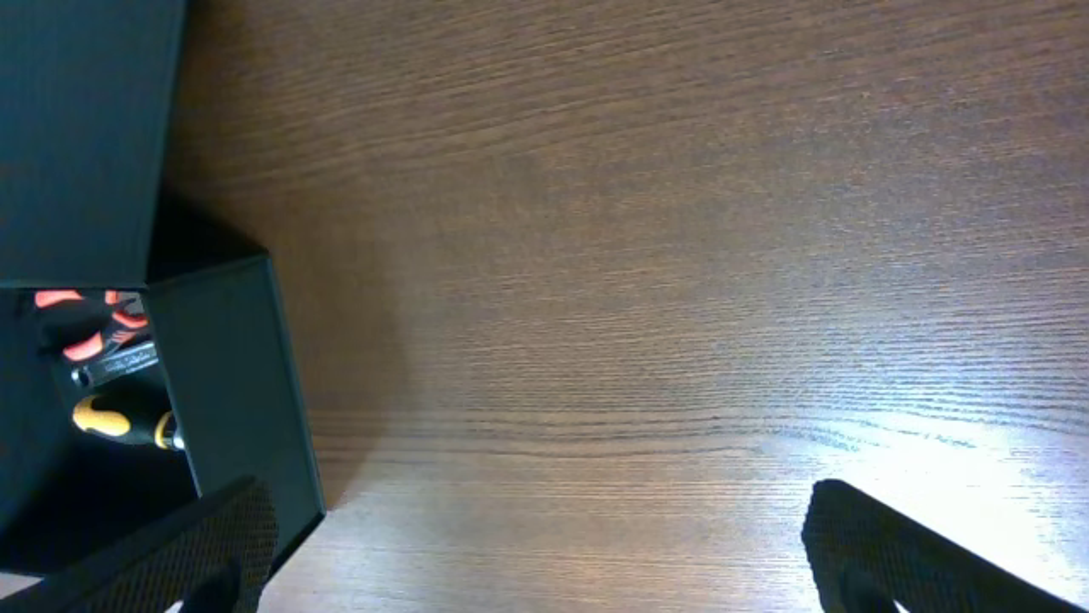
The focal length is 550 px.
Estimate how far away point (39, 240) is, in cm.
25.1
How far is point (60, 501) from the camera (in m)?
0.376
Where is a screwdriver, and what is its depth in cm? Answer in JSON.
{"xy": [123, 419], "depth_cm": 34.6}
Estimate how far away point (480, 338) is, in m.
0.301
